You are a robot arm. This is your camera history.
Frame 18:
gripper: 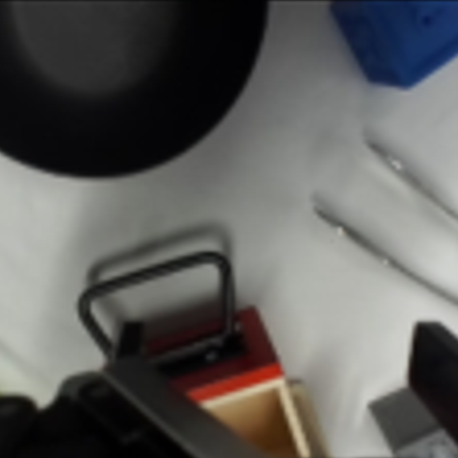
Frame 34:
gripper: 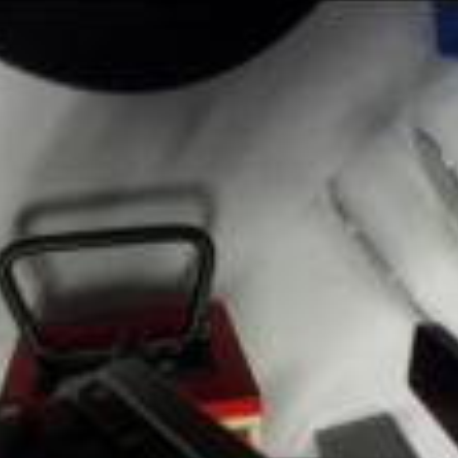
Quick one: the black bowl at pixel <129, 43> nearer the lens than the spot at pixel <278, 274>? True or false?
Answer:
true
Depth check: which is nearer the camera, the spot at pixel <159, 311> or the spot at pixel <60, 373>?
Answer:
the spot at pixel <60, 373>
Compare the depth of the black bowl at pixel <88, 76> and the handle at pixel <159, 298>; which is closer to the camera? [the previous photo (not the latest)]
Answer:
the black bowl
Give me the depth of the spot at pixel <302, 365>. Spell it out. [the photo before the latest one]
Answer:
thirty-nine centimetres
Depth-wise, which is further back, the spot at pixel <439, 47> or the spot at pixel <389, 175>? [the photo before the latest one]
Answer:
the spot at pixel <389, 175>
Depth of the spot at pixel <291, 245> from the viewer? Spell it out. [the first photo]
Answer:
thirty-six centimetres
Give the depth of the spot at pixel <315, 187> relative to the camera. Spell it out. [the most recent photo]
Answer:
twenty-seven centimetres
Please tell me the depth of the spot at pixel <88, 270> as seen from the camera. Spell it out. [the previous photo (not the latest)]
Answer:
thirty-four centimetres
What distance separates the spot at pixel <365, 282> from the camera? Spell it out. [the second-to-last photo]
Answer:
thirty-eight centimetres
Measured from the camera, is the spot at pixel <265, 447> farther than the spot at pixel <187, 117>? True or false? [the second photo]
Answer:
true
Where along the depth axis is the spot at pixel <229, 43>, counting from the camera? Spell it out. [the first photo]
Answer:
twenty-eight centimetres
